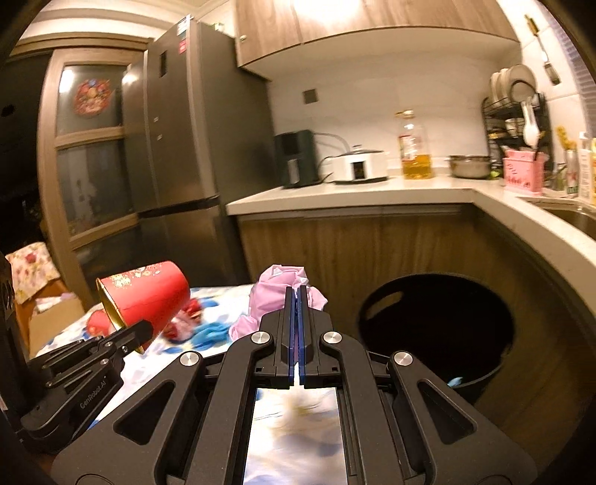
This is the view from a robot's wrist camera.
is pixel [111, 141] nearer to camera compared to pixel [450, 180]
(yes/no)
No
What's the camera's distance to pixel [246, 162]? (in cm) No need to be exact. Write numbers in words.
One hundred eleven centimetres
depth from camera for pixel [132, 128]
(in cm) No need to be exact. Write numbers in words.
Ninety-five centimetres
If I drew a straight line from pixel [182, 193] to pixel [246, 162], how long would it be? (in cm) No need to be exact. Write numbers in words.
Thirty-seven centimetres
